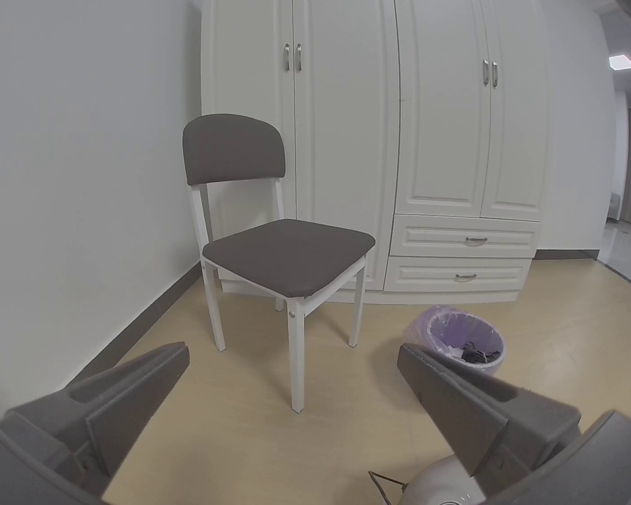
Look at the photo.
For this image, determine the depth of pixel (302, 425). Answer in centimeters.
Roughly 56.5 cm.
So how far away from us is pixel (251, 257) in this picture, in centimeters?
Roughly 52.9 cm.
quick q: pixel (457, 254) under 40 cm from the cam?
Nope.
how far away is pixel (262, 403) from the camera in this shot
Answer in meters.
Roughly 0.618 m.
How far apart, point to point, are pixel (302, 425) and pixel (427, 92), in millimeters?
Roughly 1175 mm.
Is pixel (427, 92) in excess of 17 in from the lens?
Yep.
